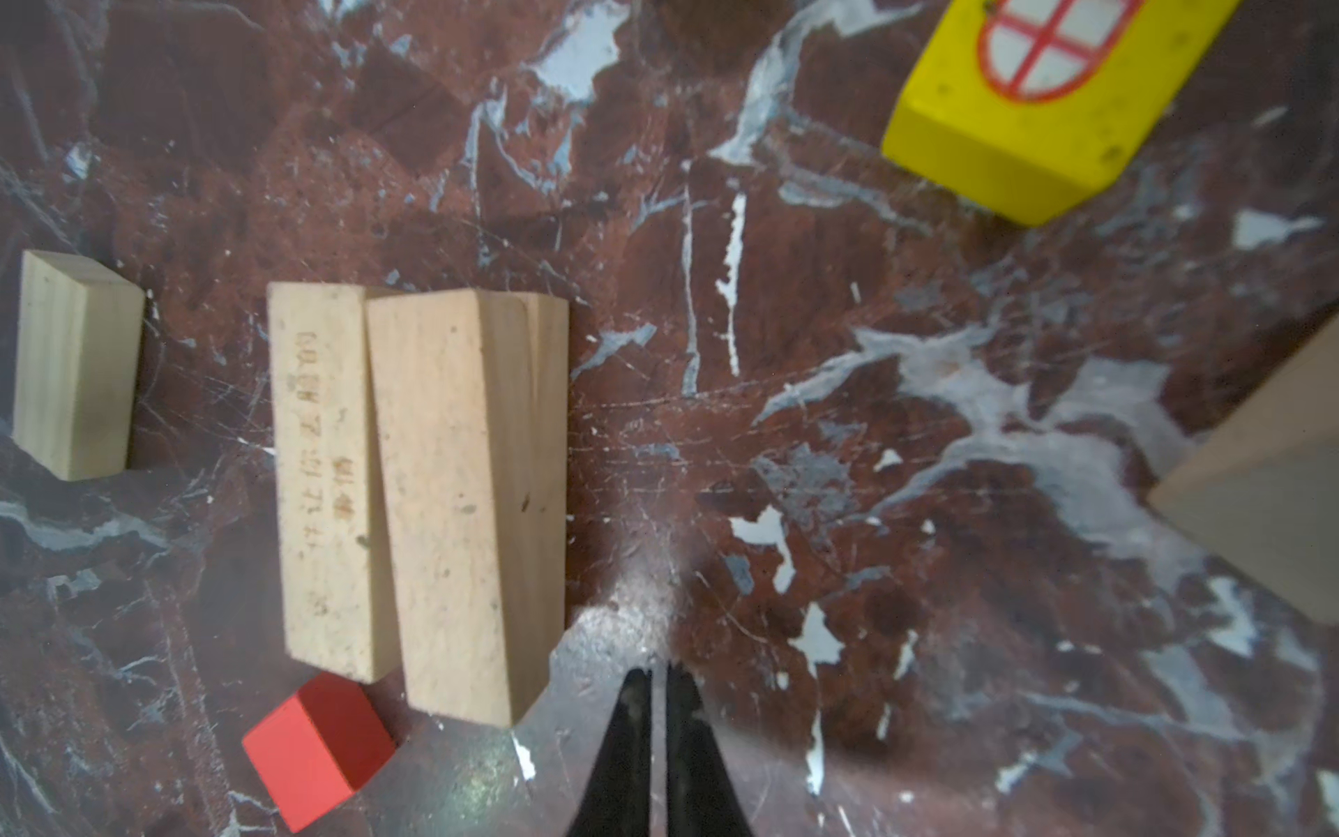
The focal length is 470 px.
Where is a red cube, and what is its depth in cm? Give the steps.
Location: (318, 745)
Endpoints: (287, 700), (350, 797)
Apparent size = √((350 - 287)² + (797 - 700)²) = 116 px
Real size ≈ 2.9 cm
Distance from the camera = focal length · real size / apparent size = 470 · 2.9 / 116 = 11.8 cm
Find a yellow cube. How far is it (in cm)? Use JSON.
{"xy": [1039, 91], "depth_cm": 6.2}
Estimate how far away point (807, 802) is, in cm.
10.3
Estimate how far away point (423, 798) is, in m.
0.137
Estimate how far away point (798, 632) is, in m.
0.099
